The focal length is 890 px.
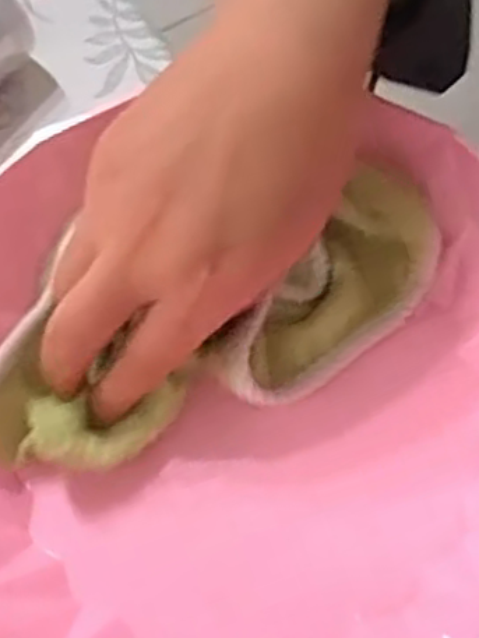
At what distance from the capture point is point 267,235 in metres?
0.29

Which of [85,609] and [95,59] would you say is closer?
[85,609]

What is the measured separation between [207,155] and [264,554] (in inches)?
5.63

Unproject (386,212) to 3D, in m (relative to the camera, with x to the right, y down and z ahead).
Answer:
(0.057, -0.041, 0.350)

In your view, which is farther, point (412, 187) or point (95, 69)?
point (95, 69)

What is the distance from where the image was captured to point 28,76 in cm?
44.9

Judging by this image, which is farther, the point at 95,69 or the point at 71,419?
the point at 95,69

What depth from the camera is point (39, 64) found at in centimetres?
45.1

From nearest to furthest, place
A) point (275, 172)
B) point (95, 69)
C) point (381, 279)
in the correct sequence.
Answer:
point (275, 172), point (381, 279), point (95, 69)

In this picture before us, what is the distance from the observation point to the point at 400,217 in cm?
34.9

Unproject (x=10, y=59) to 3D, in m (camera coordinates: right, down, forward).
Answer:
(-0.104, -0.118, 0.437)

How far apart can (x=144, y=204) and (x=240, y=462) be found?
0.345 ft

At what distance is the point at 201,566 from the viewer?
32.2 centimetres

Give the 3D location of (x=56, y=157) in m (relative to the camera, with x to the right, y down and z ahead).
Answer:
(-0.069, -0.061, 0.358)

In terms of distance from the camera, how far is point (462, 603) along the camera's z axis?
282 millimetres

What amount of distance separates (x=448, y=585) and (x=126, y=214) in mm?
166

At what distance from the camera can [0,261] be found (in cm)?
35.9

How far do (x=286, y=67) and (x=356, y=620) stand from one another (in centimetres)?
18.6

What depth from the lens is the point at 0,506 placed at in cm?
33.5

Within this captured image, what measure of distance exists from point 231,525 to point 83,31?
0.860ft

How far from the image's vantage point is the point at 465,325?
1.162 feet

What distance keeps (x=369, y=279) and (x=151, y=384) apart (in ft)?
0.32

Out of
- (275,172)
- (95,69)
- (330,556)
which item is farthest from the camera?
(95,69)
